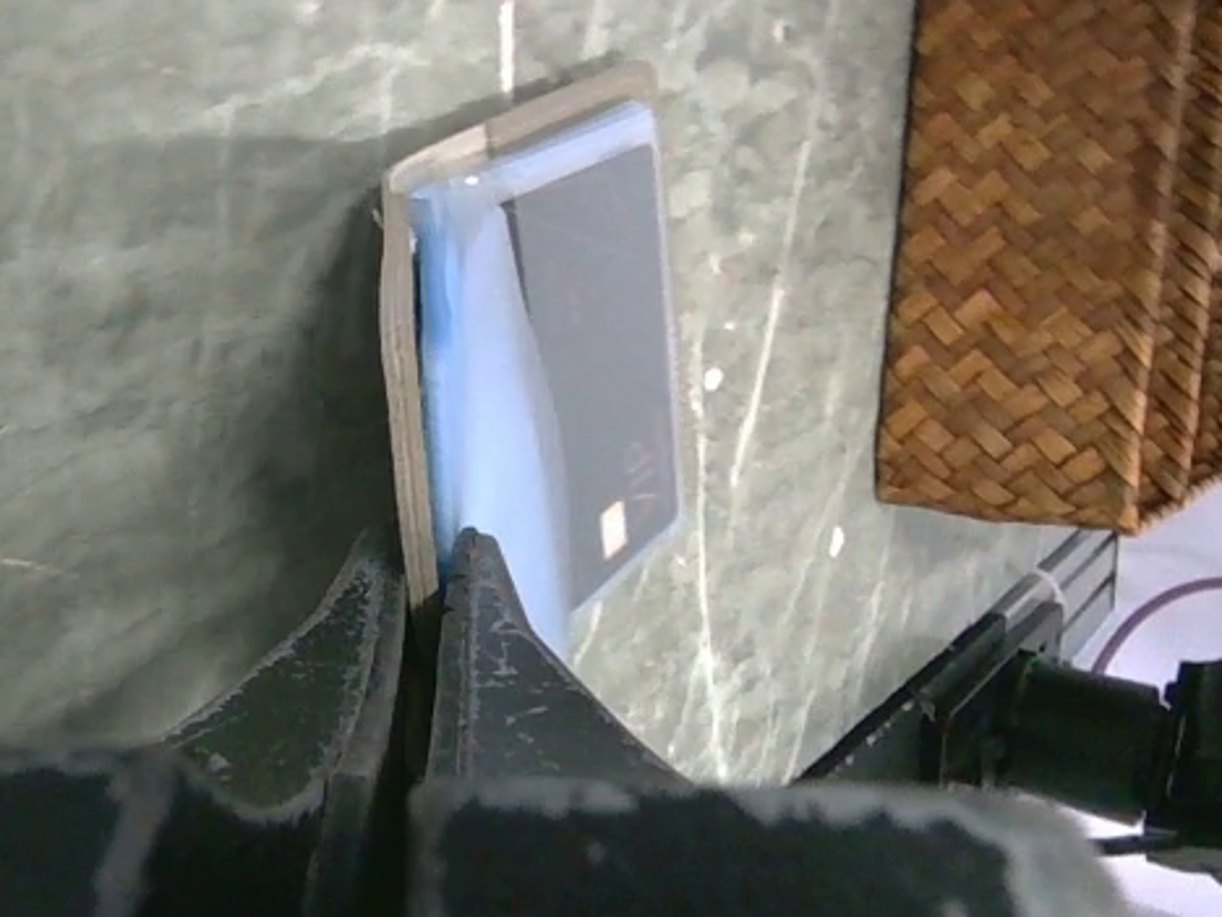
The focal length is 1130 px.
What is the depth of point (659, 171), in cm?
24.3
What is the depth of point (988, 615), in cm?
53.5
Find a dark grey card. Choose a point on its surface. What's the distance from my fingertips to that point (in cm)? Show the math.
Where the fingertips would meet: pixel (441, 552), depth ≈ 14.9 cm
Dark grey card: pixel (586, 218), depth ≈ 21.8 cm
Ahead = object depth - fingertip depth = 21.8 - 14.9 = 6.9 cm
Right of the fingertips ≈ 2.5 cm
Down from the fingertips ≈ -5.6 cm
Straight-line distance = √(ahead² + right² + down²) = √(6.9² + 2.5² + (-5.6)²) = 9.2 cm
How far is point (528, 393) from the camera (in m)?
0.199
